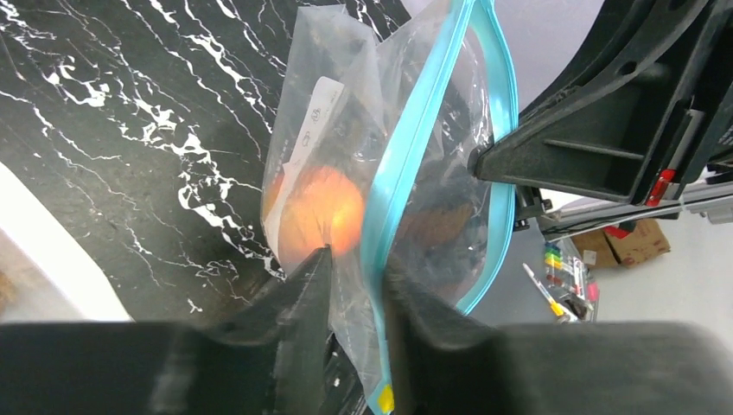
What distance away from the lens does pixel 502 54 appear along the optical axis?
0.180 m

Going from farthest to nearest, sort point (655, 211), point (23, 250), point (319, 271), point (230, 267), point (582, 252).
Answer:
point (582, 252), point (655, 211), point (230, 267), point (23, 250), point (319, 271)

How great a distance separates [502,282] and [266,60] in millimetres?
524

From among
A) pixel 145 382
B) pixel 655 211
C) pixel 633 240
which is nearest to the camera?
pixel 145 382

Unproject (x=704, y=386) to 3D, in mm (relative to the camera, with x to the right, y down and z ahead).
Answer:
(28, 14, 30)

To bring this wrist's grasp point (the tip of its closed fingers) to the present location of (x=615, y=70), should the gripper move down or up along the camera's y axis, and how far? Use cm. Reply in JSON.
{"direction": "up", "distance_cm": 8.5}

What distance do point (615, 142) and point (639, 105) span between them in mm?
20

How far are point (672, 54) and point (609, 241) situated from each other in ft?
9.765

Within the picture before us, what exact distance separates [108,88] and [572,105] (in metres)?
0.352

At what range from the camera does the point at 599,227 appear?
0.749m

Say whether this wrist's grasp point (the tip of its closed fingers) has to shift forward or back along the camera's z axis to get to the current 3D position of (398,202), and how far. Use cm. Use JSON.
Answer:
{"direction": "back", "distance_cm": 2.0}

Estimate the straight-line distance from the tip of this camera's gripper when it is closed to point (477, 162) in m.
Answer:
0.086

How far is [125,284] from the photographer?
0.294 meters

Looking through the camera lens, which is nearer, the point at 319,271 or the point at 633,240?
the point at 319,271

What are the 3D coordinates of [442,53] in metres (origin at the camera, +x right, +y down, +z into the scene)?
(0.031, -0.060, 0.141)

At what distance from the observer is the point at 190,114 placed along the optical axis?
0.360 m

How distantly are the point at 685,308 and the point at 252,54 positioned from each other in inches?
112.42

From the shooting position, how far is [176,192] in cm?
33.5

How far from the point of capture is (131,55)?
0.336 m

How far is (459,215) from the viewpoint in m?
0.201

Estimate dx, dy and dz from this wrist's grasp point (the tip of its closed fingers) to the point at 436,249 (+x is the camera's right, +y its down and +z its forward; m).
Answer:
(0.043, 0.002, 0.050)

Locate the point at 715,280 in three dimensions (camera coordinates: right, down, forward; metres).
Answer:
(2.137, 0.418, 2.218)

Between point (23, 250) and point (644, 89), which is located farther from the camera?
point (644, 89)

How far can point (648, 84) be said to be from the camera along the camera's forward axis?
176 mm

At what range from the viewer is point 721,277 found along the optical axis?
7.248 ft

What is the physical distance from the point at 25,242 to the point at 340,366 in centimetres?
32.2
